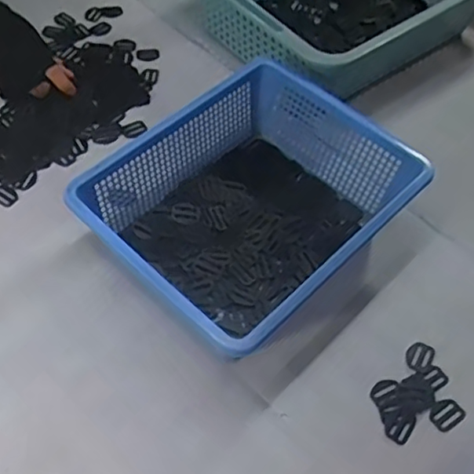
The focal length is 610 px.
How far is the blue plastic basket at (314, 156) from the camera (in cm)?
64.3
